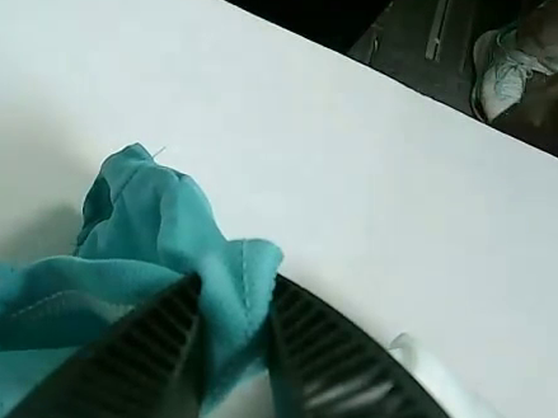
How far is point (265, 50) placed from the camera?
0.41m

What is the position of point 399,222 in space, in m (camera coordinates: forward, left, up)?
(0.398, -0.084, -0.010)

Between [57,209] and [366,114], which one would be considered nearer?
[57,209]

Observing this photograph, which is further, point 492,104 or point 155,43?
point 492,104

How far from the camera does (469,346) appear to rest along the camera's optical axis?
38.1cm

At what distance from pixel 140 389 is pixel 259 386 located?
25.2cm

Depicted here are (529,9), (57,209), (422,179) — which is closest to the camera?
(57,209)

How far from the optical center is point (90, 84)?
1.215ft

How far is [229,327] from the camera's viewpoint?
0.401 ft

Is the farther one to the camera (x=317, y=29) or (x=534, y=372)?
(x=317, y=29)

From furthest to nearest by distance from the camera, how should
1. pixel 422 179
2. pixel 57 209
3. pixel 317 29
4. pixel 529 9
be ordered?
pixel 529 9
pixel 317 29
pixel 422 179
pixel 57 209

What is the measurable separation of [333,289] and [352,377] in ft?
0.90

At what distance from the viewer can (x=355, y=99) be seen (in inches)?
16.59

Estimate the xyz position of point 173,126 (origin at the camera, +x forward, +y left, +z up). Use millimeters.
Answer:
(376, 70, 55)

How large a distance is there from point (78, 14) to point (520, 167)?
0.34 m

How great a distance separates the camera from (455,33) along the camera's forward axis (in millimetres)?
1459

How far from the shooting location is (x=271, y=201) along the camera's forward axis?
0.38 metres

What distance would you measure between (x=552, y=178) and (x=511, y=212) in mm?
52

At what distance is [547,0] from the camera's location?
137.7cm

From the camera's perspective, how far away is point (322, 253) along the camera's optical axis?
0.38m

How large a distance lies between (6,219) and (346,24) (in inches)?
36.11

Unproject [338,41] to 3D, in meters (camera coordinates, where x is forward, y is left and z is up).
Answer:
(1.168, -0.122, 0.344)

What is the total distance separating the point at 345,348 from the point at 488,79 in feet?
4.66
